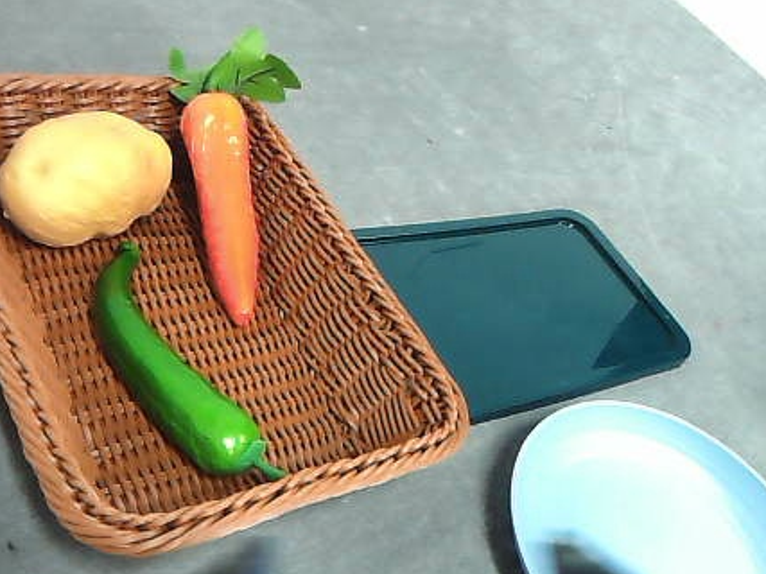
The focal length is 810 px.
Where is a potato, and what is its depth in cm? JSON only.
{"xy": [85, 178], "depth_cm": 41.8}
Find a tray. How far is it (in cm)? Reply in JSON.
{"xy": [515, 307], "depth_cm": 56.6}
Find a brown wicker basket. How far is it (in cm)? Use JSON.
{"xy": [402, 348], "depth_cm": 42.0}
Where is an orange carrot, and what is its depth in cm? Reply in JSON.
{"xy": [223, 180], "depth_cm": 46.6}
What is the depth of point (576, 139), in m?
0.76
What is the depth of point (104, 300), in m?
0.41
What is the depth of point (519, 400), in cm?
50.8
